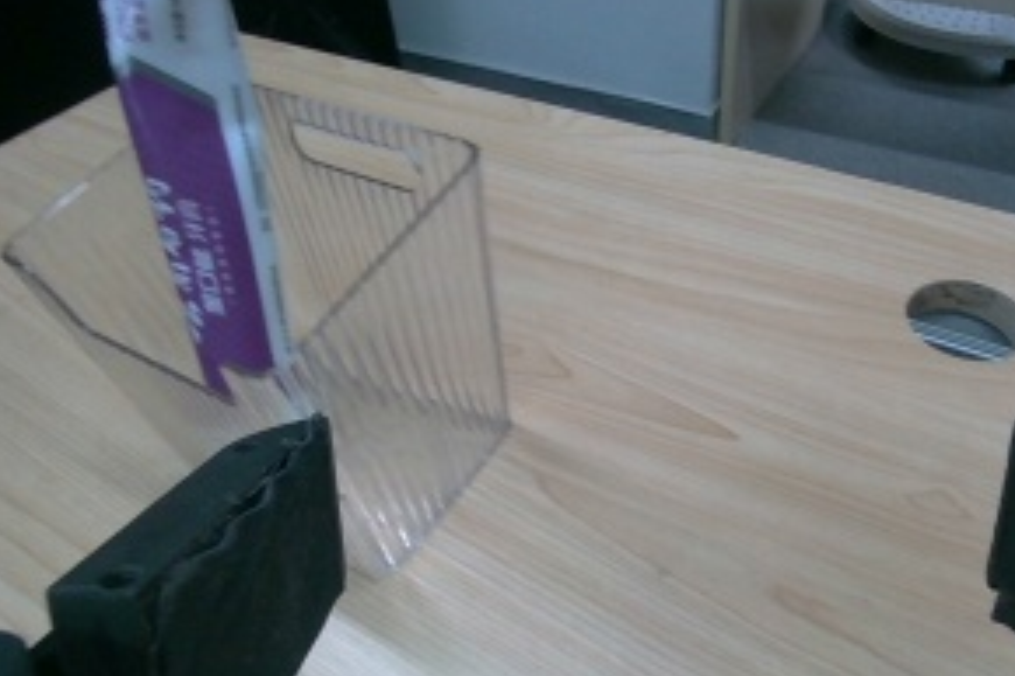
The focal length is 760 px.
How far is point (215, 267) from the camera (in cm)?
24.0
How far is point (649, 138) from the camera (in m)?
0.431
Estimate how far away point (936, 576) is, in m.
0.246
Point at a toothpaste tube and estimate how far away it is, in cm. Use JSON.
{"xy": [176, 61], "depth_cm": 22.2}
